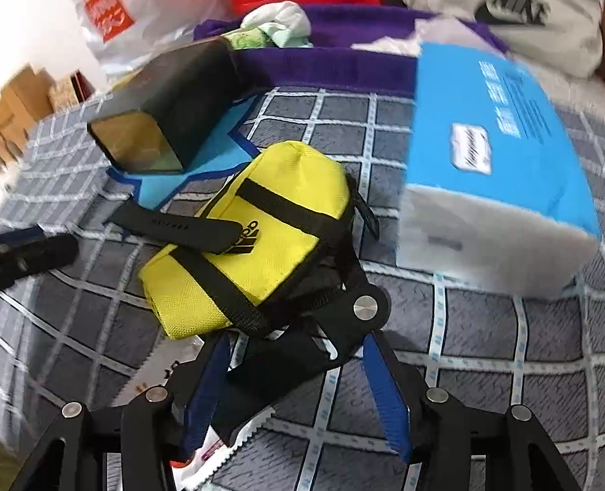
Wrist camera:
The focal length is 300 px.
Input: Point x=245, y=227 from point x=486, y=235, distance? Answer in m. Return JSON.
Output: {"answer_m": 0.104}
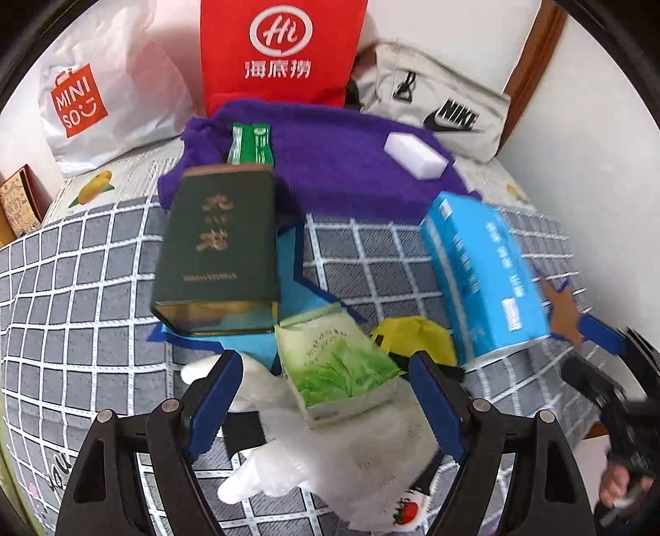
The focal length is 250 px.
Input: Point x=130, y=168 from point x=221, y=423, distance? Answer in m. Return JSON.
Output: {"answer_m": 0.354}
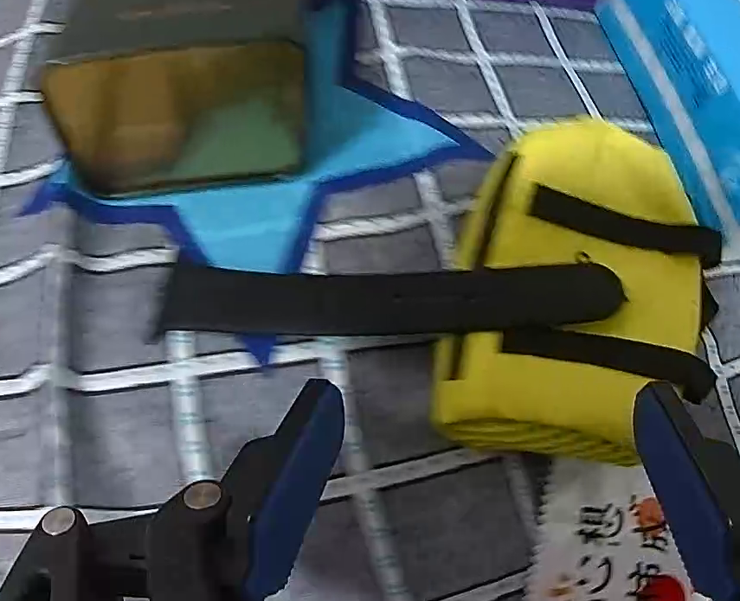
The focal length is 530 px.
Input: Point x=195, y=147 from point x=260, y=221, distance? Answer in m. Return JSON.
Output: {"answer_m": 0.032}
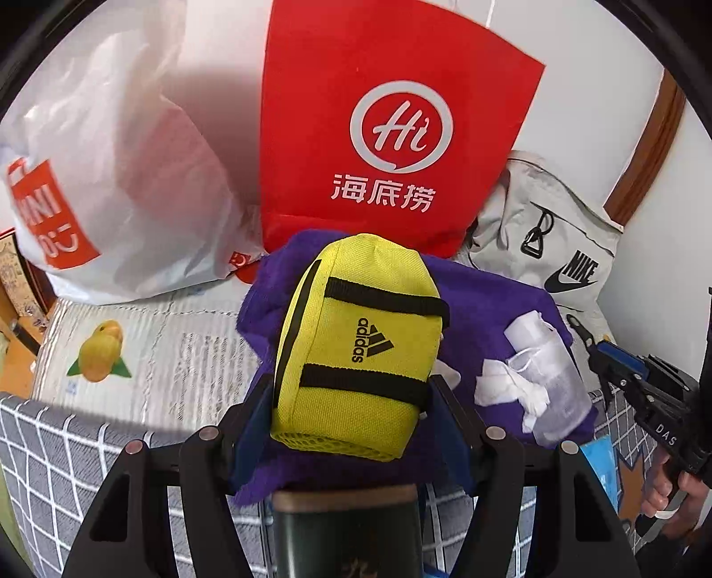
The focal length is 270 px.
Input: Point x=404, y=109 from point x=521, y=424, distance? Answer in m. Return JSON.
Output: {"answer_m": 0.299}
